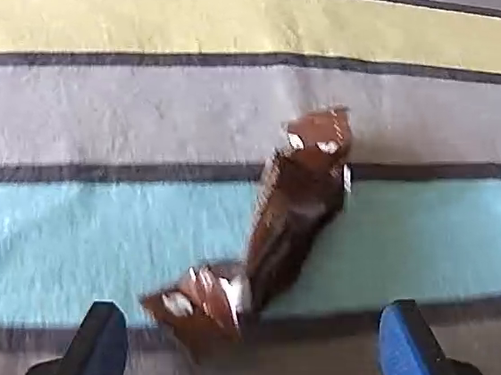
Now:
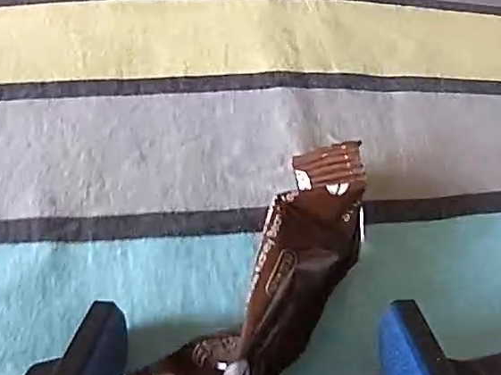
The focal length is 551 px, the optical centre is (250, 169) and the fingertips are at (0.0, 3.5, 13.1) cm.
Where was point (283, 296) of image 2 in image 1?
[280, 235]
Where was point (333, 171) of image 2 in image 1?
[323, 132]
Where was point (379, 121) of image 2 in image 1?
[369, 99]
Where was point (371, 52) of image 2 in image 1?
[365, 40]
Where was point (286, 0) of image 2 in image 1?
out of view
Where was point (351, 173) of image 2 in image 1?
[339, 135]
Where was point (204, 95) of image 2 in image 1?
[216, 69]
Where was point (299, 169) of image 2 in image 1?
[294, 131]
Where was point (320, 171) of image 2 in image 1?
[312, 132]
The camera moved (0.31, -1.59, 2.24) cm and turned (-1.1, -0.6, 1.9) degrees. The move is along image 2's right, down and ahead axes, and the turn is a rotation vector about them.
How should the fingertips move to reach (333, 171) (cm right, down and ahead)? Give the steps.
In image 1: (323, 132)
Lens distortion: small
With the camera's turn undone = (323, 132) rotated by (1.1, 0.6, -1.9) degrees = (328, 119)
Shift in y = 119 − 171 = -52 px
Pixels from centre = 119 − 169 = -50 px
Depth = (focal length × move down − pixels from centre × move ahead) ÷ shift = (551 × (-1.59) − (-50) × 2.24) ÷ (-52) = (-876.09 − (-112)) ÷ (-52) = -764.09 ÷ (-52) = 14.7 cm
Right of the camera = (x − centre x) × depth ÷ focal length = (333 − 250) × 14.7 ÷ 551 = 2.2 cm
Down from the camera = (y − centre y) × depth ÷ focal length = (171 − 169) × 14.7 ÷ 551 = 0.1 cm
Offset = (right, down, depth) − fingertips = (2.2, 0.1, 14.7) − (0.0, 3.5, 13.1) = (2.2, -3.4, 1.6) cm
Between the fingers? no
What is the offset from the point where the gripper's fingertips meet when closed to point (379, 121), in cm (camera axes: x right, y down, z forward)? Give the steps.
In image 1: (369, 99)
Lens distortion: small
With the camera's turn undone = (369, 99) rotated by (1.1, 0.6, -1.9) degrees = (373, 84)
Shift in y = 84 − 121 = -37 px
Pixels from centre = 84 − 169 = -85 px
Depth = (focal length × move down − pixels from centre × move ahead) ÷ shift = (551 × (-1.59) − (-85) × 2.24) ÷ (-37) = (-876.09 − (-190.4)) ÷ (-37) = -685.69 ÷ (-37) = 18.5 cm
Right of the camera = (x − centre x) × depth ÷ focal length = (379 − 250) × 18.5 ÷ 551 = 4.3 cm
Down from the camera = (y − centre y) × depth ÷ focal length = (121 − 169) × 18.5 ÷ 551 = -1.6 cm
Offset = (right, down, depth) − fingertips = (4.3, -1.6, 18.5) − (0.0, 3.5, 13.1) = (4.3, -5.1, 5.4) cm
Between the fingers? no
